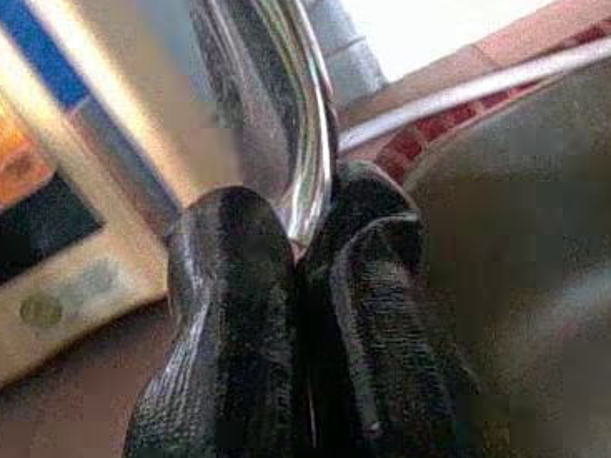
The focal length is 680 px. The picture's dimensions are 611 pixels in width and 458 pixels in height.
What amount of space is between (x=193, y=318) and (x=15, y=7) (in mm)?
220

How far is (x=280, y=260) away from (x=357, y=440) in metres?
0.029

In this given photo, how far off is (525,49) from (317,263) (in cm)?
33.9

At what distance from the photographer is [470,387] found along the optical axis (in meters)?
0.065

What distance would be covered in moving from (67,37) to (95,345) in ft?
0.540

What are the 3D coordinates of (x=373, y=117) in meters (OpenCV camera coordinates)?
(0.041, -0.068, 0.413)

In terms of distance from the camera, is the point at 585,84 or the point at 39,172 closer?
the point at 39,172

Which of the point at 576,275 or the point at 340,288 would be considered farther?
the point at 576,275

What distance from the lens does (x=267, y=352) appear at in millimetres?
68

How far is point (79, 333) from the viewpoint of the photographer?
1.029 feet

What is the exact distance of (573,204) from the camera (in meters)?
0.388

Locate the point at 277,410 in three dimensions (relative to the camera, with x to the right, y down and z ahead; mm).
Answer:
(-3, 17, 63)

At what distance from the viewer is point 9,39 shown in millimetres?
250

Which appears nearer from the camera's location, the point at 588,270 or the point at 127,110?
the point at 127,110

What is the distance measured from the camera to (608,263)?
1.325 feet

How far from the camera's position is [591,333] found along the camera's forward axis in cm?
39.5

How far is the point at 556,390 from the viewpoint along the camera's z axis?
375 mm

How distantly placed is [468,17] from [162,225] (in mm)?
246

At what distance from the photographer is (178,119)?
12.17 inches

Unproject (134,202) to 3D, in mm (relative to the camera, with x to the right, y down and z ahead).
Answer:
(-75, -12, 287)

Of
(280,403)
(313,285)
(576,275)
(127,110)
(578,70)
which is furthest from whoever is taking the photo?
(576,275)

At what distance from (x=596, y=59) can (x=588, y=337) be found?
15.4 cm

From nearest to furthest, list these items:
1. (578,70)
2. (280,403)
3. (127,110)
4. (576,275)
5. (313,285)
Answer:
(280,403) → (313,285) → (127,110) → (578,70) → (576,275)
